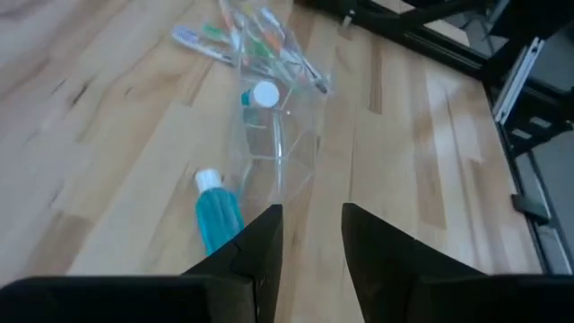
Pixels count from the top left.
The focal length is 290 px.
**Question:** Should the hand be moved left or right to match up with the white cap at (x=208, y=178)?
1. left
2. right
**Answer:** 1. left

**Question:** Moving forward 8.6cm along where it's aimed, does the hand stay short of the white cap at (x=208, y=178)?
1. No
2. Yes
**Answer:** 2. Yes

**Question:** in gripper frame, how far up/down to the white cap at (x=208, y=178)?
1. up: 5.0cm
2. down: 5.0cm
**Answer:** 2. down: 5.0cm

